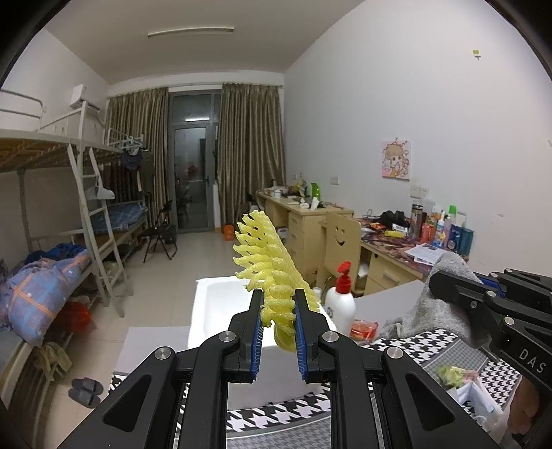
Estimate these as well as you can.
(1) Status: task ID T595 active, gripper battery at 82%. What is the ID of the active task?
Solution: The active task ID is T595.
(2) Which is closer to where the photo was taken from, the point @ (220,311) or the point @ (363,327)?
Solution: the point @ (220,311)
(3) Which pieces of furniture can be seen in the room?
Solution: Bunk bed, desks and chairs.
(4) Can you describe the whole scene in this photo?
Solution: A tall, narrow room with pale walls has a metal bunk bed on the left and wooden desks along the right. Curtains hang on either side of a door at the far end. In the foreground, a black gripper holds something yellow and fluffy above a white box, while another gripper on the right holds a grey cloth.
(5) Guess how far the surface at (147,318) is from the lens.
Solution: 144cm
(6) How much distance separates the camera from the surface at (396,79)?
Solution: 112cm
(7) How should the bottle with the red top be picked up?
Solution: Grip its body gently and keep it upright.
